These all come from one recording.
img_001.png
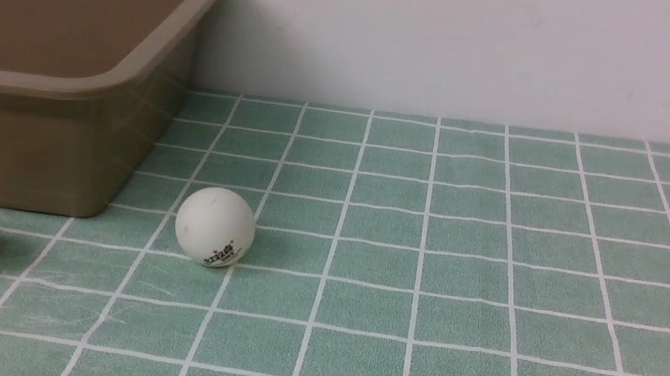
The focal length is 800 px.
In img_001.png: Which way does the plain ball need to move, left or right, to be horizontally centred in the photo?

right

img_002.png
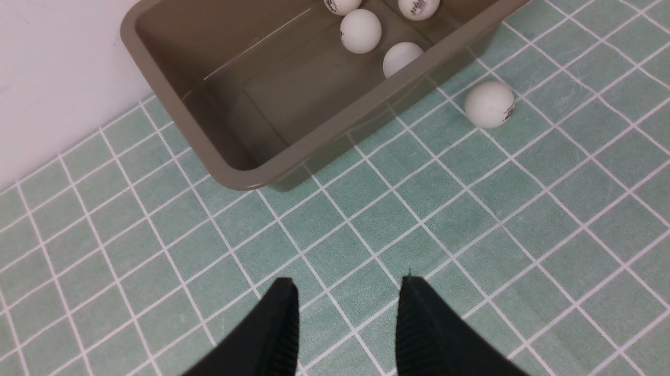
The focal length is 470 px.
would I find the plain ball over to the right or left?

right

